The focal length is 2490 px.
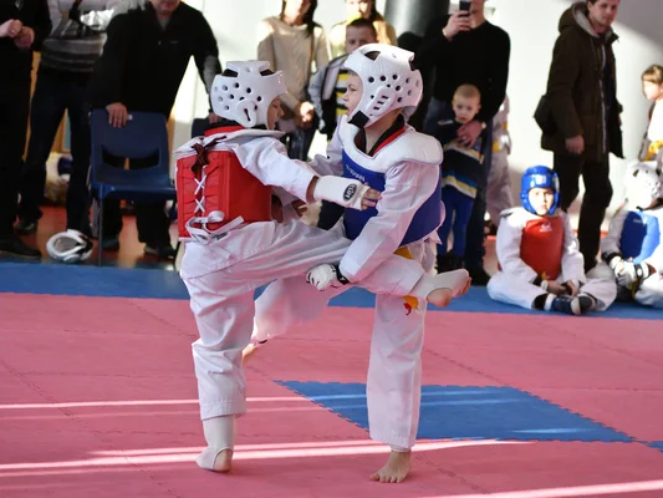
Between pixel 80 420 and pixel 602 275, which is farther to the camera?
pixel 602 275

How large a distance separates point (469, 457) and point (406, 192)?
156 cm

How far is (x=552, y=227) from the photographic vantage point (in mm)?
16510

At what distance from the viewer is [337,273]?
7855 mm

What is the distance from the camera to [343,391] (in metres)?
10.7

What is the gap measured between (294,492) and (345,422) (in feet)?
6.45

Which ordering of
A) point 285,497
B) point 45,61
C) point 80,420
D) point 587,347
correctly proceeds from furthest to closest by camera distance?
point 45,61 → point 587,347 → point 80,420 → point 285,497

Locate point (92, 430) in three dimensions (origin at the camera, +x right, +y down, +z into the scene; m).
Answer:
(-0.84, 0.64, 8.74)

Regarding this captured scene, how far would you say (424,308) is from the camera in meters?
8.29

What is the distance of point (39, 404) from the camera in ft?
30.6

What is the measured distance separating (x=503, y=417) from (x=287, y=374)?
1219 mm

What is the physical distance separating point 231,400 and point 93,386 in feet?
7.35

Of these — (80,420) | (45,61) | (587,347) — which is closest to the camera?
(80,420)

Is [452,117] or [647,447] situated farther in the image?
[452,117]

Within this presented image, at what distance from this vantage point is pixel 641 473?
8948 mm

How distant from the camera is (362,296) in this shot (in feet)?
52.0

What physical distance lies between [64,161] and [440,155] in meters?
14.7

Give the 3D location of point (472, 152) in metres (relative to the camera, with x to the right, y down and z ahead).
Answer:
(0.96, -0.66, 17.03)

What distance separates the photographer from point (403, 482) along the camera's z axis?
26.8 feet

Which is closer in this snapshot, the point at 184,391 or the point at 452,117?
the point at 184,391

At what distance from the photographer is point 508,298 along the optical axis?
16.2 m

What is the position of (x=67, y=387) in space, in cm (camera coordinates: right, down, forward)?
(-105, 55, 992)

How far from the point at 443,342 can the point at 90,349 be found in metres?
2.59
